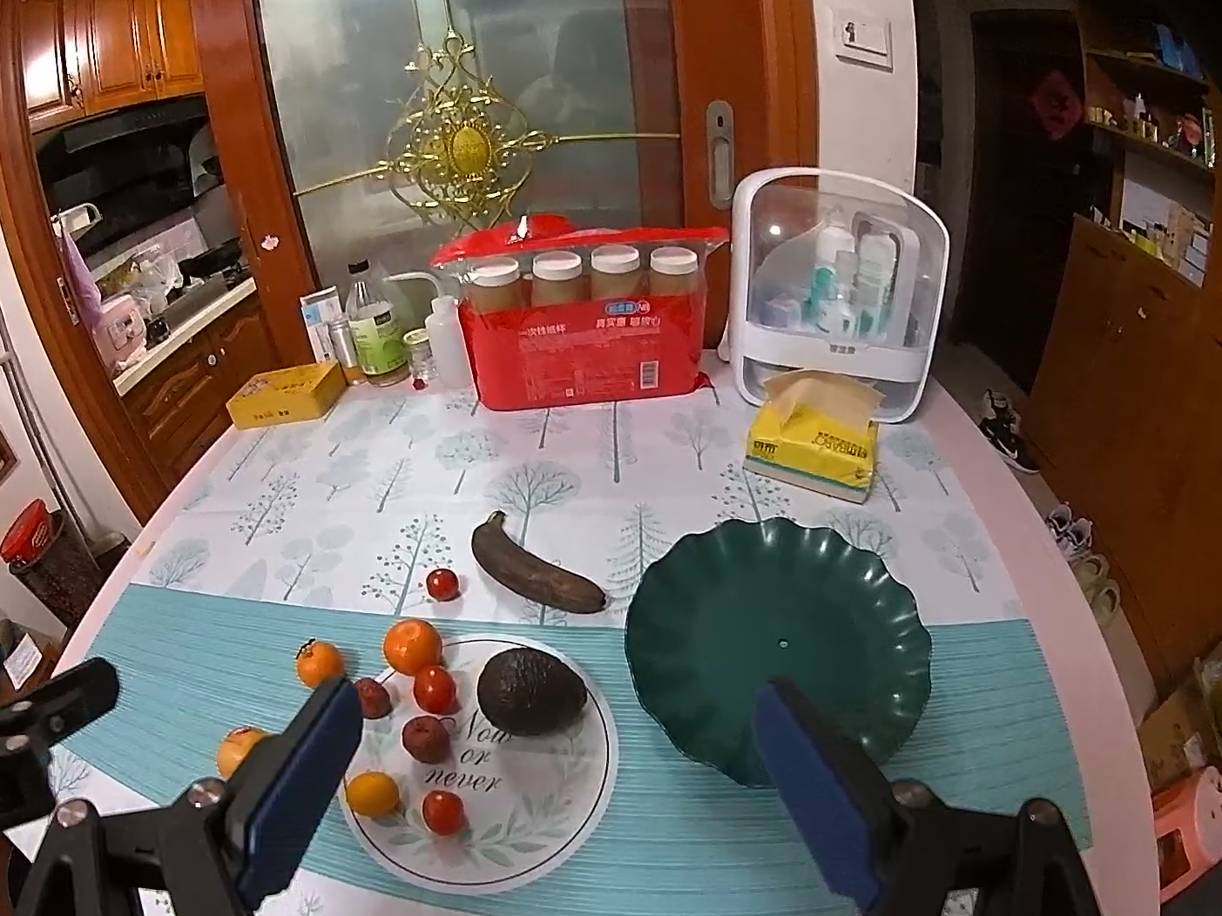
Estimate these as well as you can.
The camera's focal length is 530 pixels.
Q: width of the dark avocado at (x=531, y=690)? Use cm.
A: About 7.5 centimetres across.
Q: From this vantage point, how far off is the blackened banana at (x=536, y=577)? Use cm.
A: 41.3 centimetres or so.
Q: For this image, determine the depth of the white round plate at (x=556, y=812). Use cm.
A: Looks like 30.4 centimetres.
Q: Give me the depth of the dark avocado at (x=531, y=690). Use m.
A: Roughly 0.317 metres.
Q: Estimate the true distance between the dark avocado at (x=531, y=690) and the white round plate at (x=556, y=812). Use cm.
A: Somewhere around 8.2 centimetres.
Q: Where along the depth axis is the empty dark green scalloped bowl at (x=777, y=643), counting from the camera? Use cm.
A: The depth is 36.8 centimetres.
